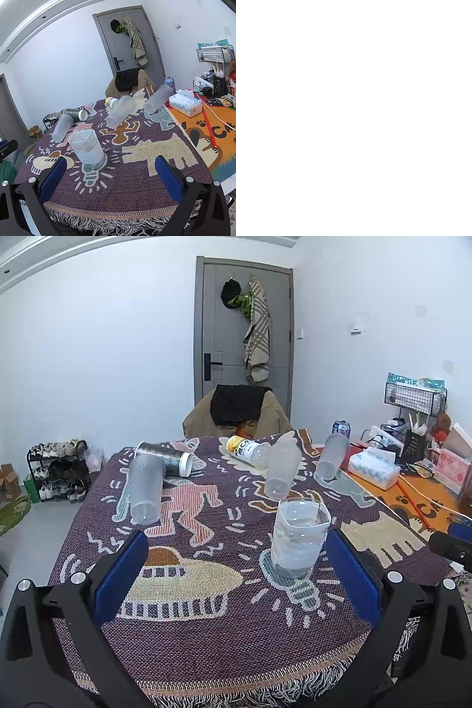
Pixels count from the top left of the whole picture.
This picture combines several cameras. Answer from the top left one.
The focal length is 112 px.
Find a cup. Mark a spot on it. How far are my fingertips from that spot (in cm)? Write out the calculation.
Where the fingertips would meet: pixel (111, 155), depth ≈ 12.9 cm
Cup: pixel (87, 147), depth ≈ 25.2 cm
Ahead = object depth − fingertip depth = 25.2 − 12.9 = 12.3 cm
Right of the fingertips ≈ -5.3 cm
Down from the fingertips ≈ 1.7 cm
Distance = √(ahead² + right² + down²) = √(12.3² + (-5.3)² + 1.7²) = 13.5 cm
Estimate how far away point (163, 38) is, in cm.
110.8
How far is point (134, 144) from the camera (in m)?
0.33
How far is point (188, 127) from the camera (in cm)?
31.8
